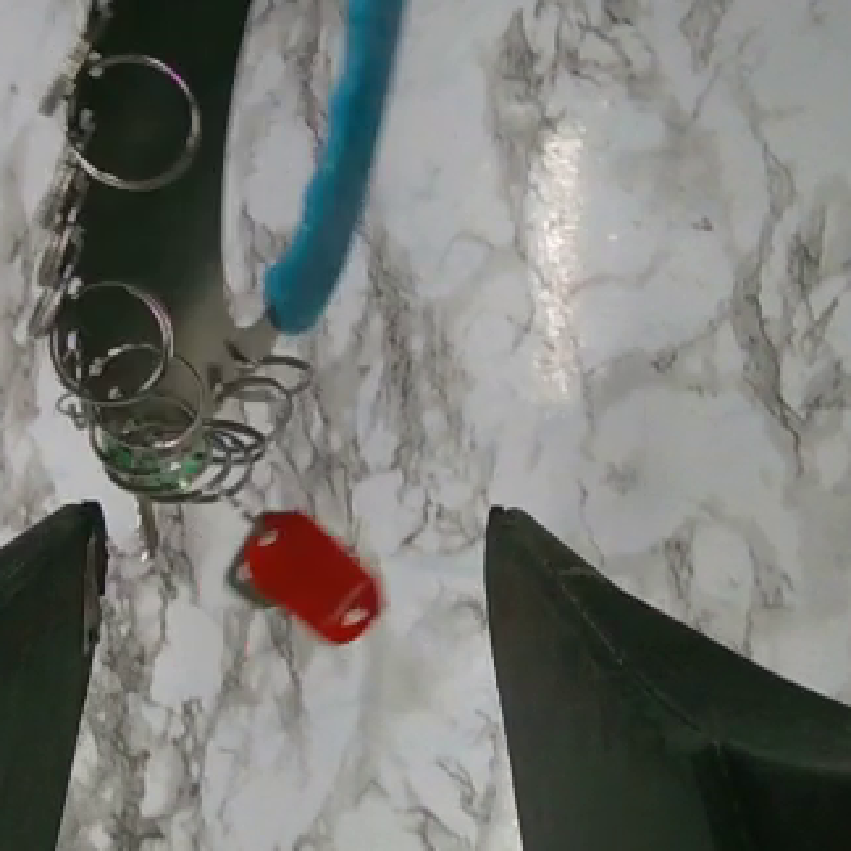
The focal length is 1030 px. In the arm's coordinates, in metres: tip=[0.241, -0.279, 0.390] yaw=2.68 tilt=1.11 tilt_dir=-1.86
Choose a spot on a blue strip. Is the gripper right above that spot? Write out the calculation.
Blue strip: pixel (303, 282)
Going straight down, the gripper lands at: (577, 588)
Offset right in the image ≈ -0.030 m
Offset up in the image ≈ 0.068 m
Image right, in the arm's axes = (cos(yaw), sin(yaw)) = (cos(2.68), sin(2.68)) = (-0.895, 0.445)
Image up, in the arm's axes = (-sin(yaw), cos(yaw)) = (-0.445, -0.895)
Move = offset right * image right + offset up * image up = -0.030 * (-0.895, 0.445) + 0.068 * (-0.445, -0.895) = (-0.003, -0.074) m
Target = tip + move = (0.241, -0.279) + (-0.003, -0.074) = (0.238, -0.353) m
Length of the move = sqrt((-0.003)^2 + (-0.074)^2) = 0.074 m
Lined up (within 0.02 m)? 0.074 >= 0.02, so no
